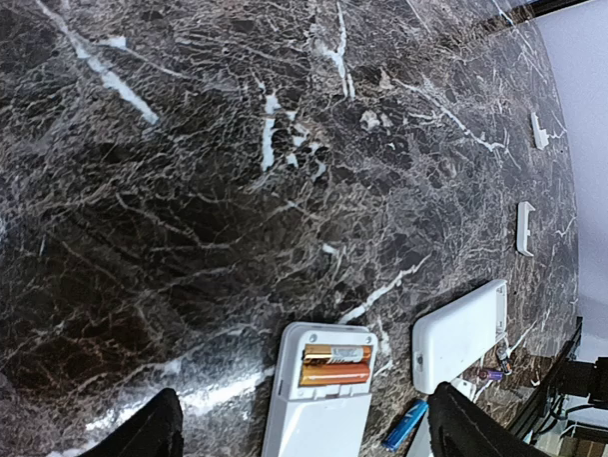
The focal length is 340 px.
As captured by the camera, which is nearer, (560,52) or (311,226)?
(311,226)

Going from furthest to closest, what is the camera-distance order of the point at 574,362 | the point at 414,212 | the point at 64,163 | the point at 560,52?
the point at 560,52 → the point at 574,362 → the point at 414,212 → the point at 64,163

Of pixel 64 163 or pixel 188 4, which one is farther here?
pixel 188 4

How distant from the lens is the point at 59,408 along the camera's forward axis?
98 millimetres

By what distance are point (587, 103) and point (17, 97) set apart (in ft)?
2.78

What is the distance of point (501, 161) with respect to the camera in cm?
30.4

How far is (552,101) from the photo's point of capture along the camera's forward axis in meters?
0.48

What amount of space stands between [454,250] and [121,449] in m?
0.24

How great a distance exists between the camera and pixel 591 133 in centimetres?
51.5

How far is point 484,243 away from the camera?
0.27m

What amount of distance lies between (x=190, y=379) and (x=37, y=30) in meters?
0.16

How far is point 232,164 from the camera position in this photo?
0.15 metres

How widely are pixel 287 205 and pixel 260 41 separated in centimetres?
8.5

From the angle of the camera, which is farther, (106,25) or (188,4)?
(188,4)

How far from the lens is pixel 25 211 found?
0.320 ft

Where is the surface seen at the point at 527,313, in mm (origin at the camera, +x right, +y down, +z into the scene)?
(269, 102, 343)

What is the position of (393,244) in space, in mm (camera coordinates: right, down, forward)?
(54, 10, 202)

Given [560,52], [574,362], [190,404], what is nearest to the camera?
[190,404]

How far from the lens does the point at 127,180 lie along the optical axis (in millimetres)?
121

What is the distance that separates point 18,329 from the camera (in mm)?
93

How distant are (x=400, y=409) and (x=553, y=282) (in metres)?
0.37

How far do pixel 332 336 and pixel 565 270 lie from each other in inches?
20.73

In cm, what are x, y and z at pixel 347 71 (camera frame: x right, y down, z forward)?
(2.6, -9.3, 18.8)
